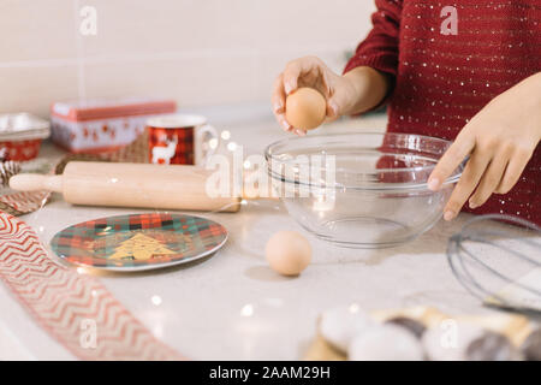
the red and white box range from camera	1.66 meters.
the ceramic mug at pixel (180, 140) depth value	1.46 meters.
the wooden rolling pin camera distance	1.30 meters.
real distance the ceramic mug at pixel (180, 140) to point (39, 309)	0.51 meters.
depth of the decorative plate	1.16 meters.
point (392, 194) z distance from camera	1.13 meters.
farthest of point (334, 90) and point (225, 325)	Point (334, 90).
